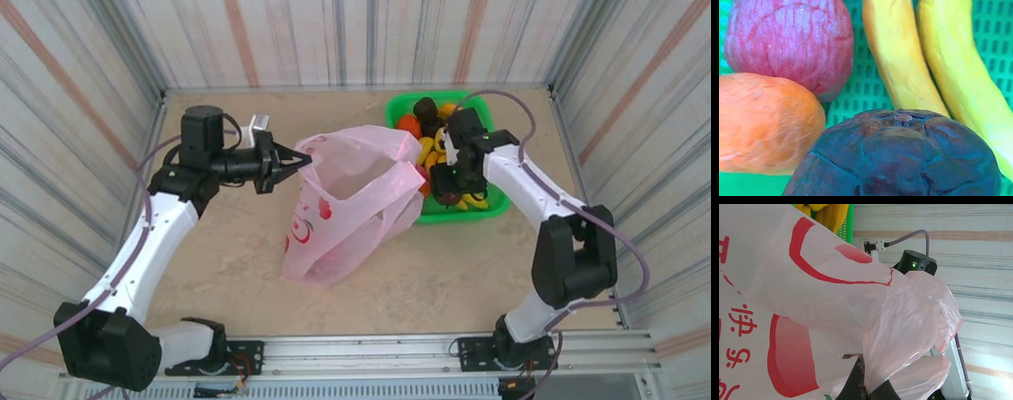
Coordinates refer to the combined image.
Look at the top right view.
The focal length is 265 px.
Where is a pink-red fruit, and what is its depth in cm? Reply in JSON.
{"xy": [790, 29], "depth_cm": 11.7}
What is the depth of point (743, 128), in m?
0.105
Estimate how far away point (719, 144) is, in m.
0.104
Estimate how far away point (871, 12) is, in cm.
14.2
